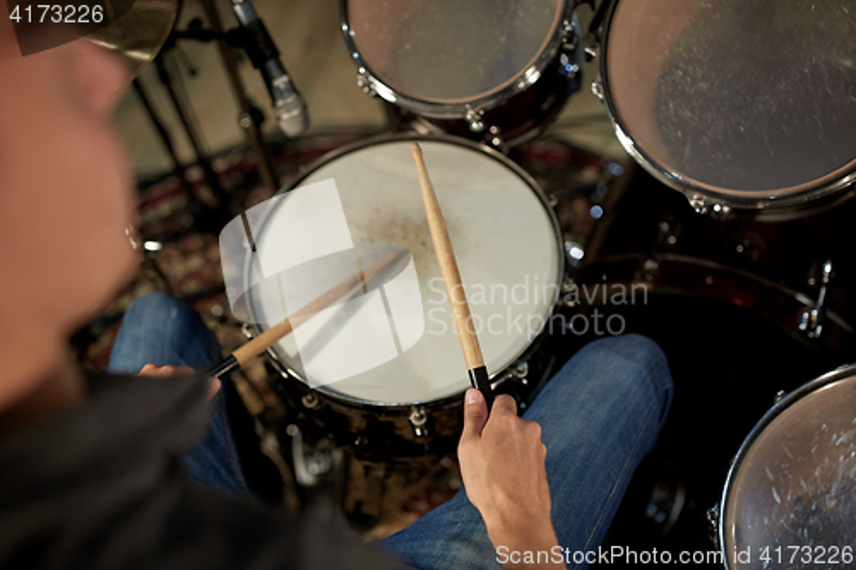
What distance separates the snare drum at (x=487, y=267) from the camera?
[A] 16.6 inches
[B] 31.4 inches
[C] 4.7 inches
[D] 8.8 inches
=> B
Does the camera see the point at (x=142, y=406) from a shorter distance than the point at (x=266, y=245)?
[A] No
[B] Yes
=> B
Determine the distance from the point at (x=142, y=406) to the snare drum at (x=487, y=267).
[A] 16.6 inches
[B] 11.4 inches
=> A
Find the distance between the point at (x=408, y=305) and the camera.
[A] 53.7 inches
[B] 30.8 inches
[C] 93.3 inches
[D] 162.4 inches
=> B
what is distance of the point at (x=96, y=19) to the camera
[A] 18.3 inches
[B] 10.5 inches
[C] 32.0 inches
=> C
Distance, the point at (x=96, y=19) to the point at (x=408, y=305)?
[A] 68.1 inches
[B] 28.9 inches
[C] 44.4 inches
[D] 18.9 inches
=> D
